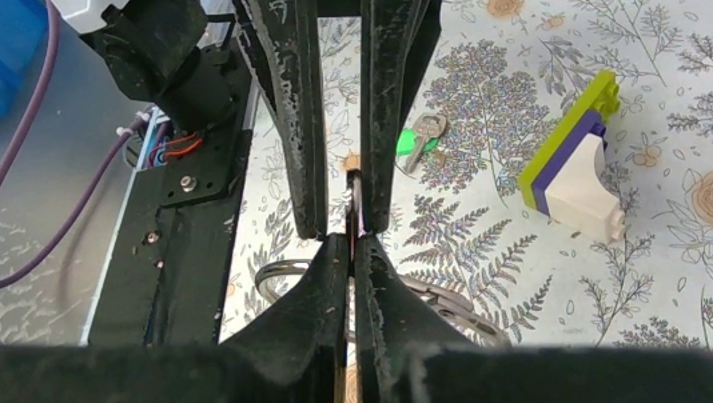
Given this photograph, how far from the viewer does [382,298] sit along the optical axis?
9.9 centimetres

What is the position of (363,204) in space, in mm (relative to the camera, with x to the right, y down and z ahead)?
(2, 1, 136)

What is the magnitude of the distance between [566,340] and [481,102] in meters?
0.189

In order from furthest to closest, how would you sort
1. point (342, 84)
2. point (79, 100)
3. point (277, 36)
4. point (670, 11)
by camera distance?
point (79, 100)
point (342, 84)
point (670, 11)
point (277, 36)

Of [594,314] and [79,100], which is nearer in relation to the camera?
[594,314]

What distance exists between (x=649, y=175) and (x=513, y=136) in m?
0.092

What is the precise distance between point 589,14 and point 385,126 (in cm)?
37.4

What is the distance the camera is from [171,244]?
1.570ft

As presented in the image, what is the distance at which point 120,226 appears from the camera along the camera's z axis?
51.6cm

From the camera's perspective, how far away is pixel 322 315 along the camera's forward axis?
0.299 ft

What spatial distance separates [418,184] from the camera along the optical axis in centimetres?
41.6

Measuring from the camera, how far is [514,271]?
0.355 metres

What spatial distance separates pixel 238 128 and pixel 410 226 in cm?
20.4

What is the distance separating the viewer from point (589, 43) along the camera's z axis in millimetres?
421

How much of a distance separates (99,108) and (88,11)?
25.7 cm

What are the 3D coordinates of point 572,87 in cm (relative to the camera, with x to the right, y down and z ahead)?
(15.3, -8.1, 40.7)

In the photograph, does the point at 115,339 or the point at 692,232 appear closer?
the point at 692,232

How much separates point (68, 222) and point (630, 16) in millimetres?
509

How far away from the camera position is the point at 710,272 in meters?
0.311

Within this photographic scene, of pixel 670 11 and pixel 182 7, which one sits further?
pixel 182 7

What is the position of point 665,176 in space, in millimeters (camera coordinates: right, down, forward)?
(187, -15, 348)

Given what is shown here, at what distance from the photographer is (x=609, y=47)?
413 mm

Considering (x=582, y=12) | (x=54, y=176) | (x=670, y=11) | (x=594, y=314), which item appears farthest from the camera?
(x=54, y=176)
